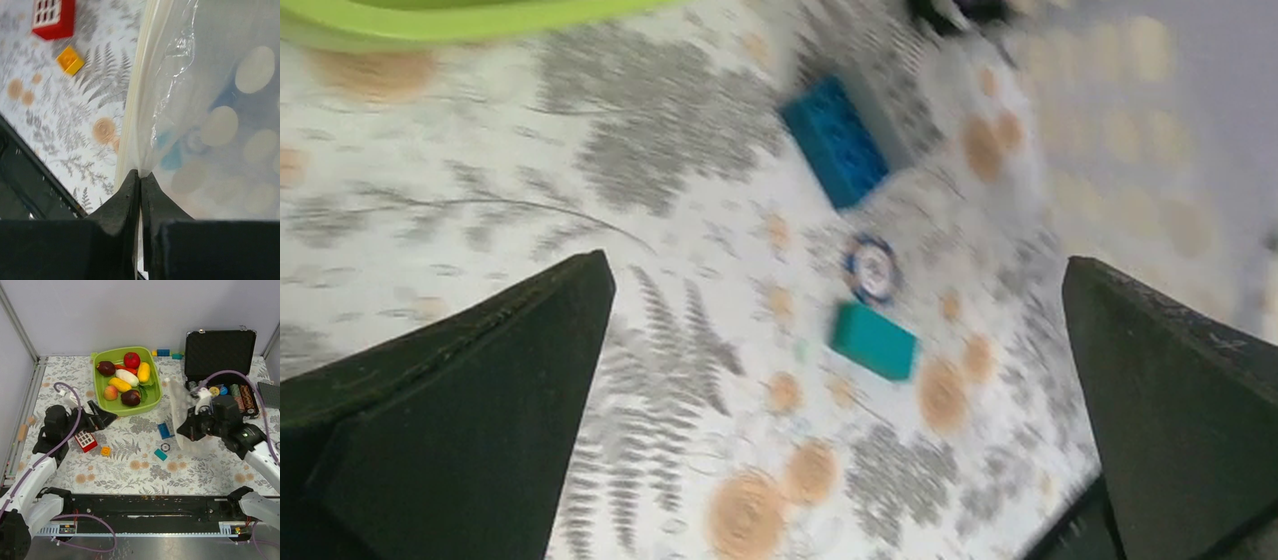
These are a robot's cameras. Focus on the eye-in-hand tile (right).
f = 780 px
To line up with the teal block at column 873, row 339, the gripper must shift right.
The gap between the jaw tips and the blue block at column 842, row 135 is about 0.256 metres.
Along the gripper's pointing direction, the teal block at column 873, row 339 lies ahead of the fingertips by 0.108 metres.
